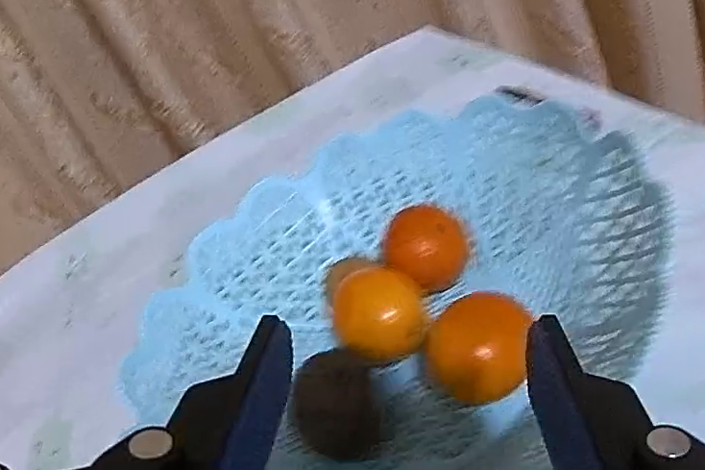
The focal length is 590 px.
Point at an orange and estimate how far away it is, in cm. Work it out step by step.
Pixel: (476, 344)
Edges: (471, 404), (483, 292)
Size in pixels = sqrt((483 - 471)**2 + (404 - 292)**2) = 113 px
Physical size ~ 3.7 cm
Depth = focal length * physical size / size in pixels = 590 * 3.7 / 113 = 19.3 cm
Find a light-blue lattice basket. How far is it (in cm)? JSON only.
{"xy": [562, 210], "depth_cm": 23.7}
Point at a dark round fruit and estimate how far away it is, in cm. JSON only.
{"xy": [338, 414], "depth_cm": 20.0}
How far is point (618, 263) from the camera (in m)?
0.196
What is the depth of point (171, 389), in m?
0.218
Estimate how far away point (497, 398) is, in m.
0.182
